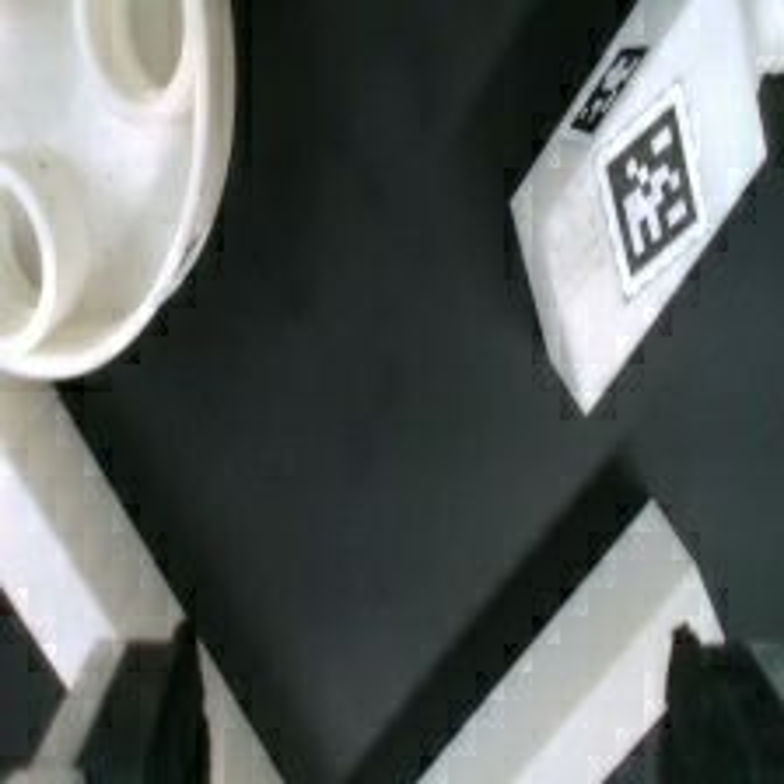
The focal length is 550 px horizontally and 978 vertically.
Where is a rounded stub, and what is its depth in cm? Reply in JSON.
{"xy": [141, 54], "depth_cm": 16.6}
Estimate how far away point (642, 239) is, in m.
0.155
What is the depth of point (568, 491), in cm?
20.5
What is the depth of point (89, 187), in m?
0.170
